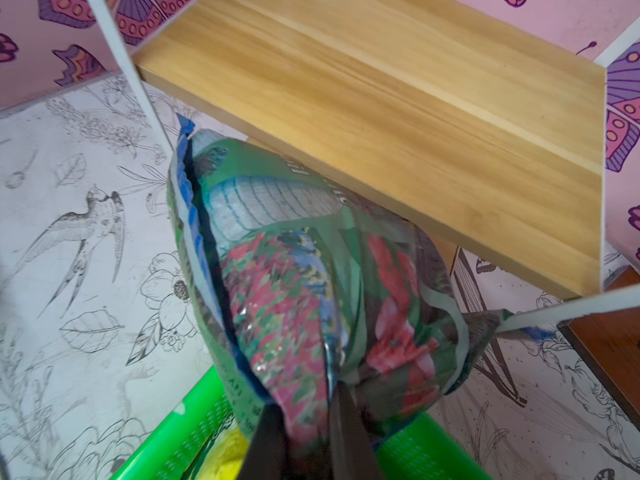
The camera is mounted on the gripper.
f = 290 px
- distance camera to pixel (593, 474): 32.1 cm.
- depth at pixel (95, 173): 36.0 cm.
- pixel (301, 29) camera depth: 19.9 cm.
